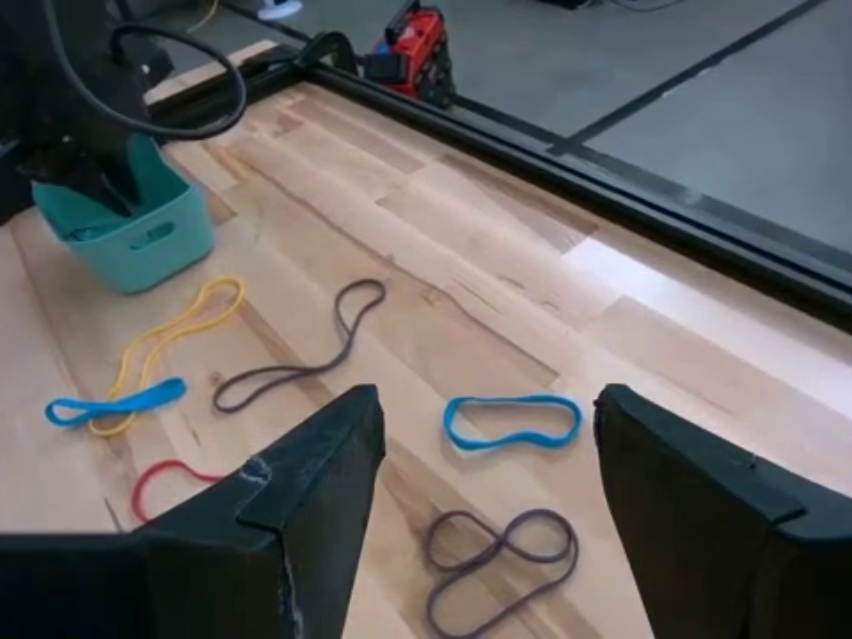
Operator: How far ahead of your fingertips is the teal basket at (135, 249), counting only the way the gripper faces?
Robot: about 30.9cm
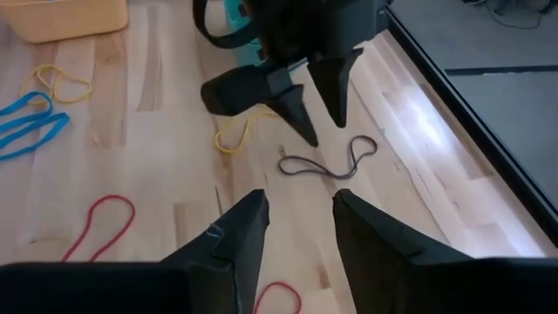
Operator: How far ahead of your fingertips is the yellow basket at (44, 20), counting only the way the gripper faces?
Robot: about 30.0cm
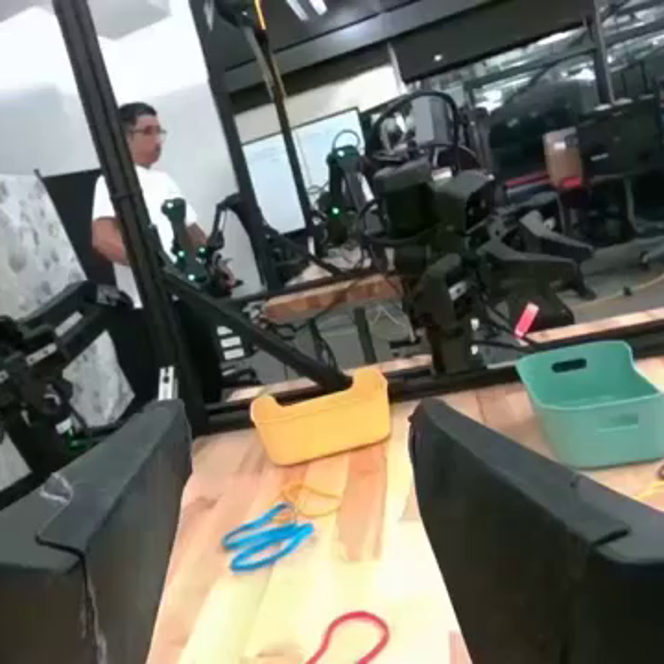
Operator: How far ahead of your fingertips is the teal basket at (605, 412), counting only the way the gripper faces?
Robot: about 31.8cm
